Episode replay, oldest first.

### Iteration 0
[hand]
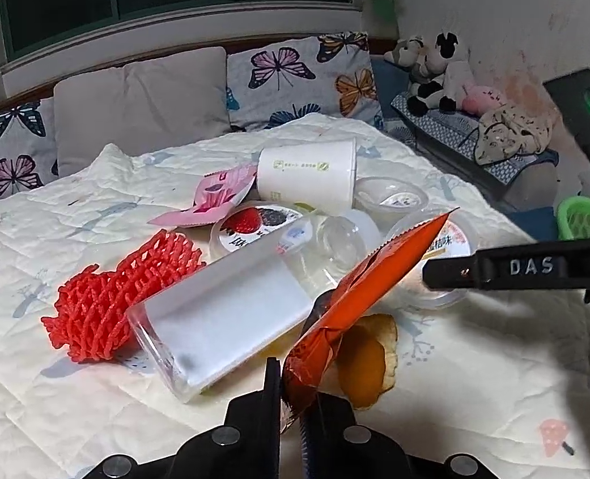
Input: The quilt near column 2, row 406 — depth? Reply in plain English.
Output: Its depth is about 6.1 inches.

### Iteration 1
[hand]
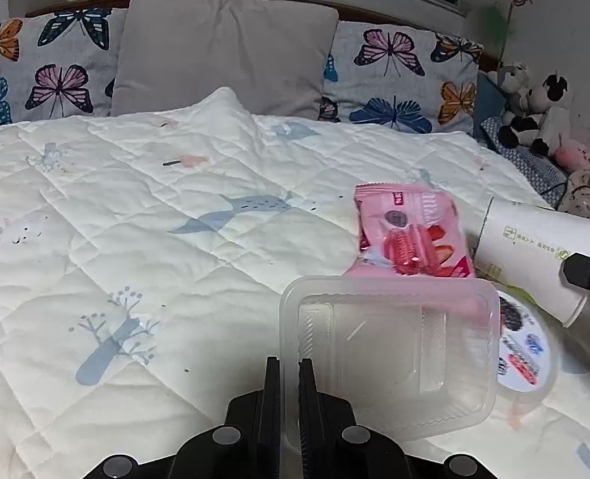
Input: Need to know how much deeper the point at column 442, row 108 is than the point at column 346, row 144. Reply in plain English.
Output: Roughly 24.9 inches.

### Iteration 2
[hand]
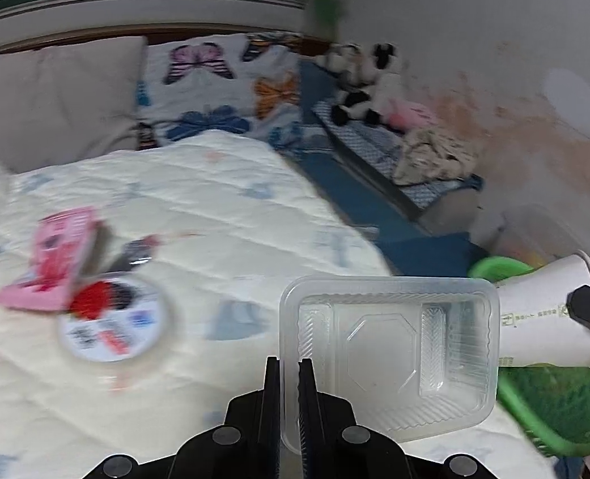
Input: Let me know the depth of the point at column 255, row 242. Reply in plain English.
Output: Estimated at 13.1 inches.
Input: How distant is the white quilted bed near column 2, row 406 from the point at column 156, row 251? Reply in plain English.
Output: That's roughly 7.4 inches.
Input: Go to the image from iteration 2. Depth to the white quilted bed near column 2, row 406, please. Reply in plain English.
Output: 5.8 inches, roughly.
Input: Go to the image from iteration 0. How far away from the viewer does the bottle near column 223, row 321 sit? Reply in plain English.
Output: Close to 6.5 inches.
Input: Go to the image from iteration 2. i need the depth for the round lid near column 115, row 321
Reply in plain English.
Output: Roughly 8.2 inches.
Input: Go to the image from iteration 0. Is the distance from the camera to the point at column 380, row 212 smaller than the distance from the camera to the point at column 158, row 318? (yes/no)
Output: No
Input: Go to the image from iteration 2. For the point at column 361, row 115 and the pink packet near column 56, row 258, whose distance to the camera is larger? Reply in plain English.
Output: The farther one is the point at column 361, row 115.
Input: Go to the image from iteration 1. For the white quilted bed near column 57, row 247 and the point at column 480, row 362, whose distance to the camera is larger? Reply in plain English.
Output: The white quilted bed near column 57, row 247 sits farther back.
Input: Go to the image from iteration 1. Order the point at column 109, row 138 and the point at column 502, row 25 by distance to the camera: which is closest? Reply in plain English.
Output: The point at column 109, row 138, I think.
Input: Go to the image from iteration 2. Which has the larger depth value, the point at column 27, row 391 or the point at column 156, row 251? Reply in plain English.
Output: The point at column 156, row 251 is further away.
